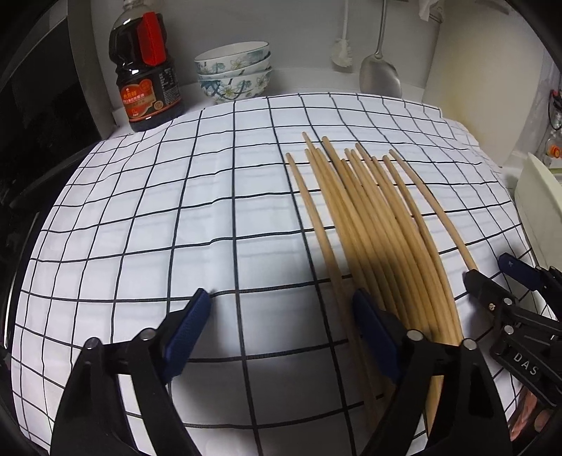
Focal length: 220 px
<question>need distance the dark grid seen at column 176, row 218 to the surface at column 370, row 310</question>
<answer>5.8 in</answer>
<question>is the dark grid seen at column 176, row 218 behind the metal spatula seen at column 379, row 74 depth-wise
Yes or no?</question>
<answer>no</answer>
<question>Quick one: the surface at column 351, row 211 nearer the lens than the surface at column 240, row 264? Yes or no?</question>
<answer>no</answer>
